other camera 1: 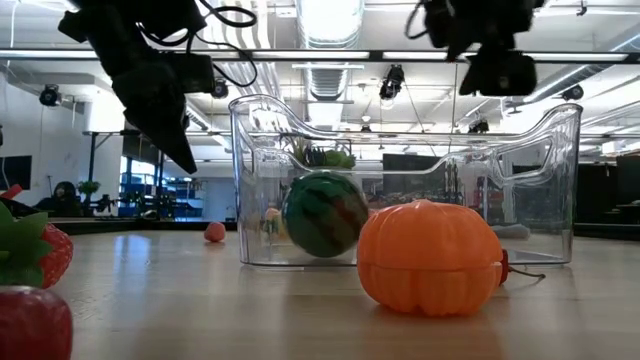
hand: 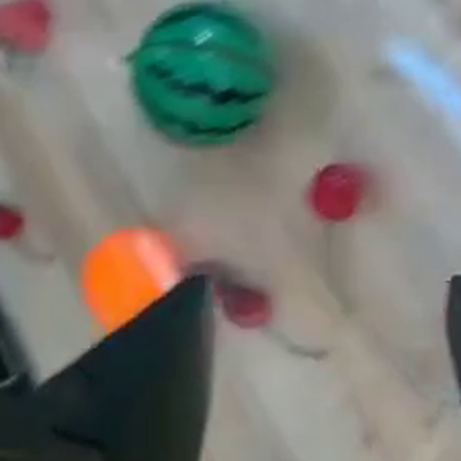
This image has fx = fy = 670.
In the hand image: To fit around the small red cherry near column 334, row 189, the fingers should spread 0.023 meters.
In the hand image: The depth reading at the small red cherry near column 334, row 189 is 0.280 meters.
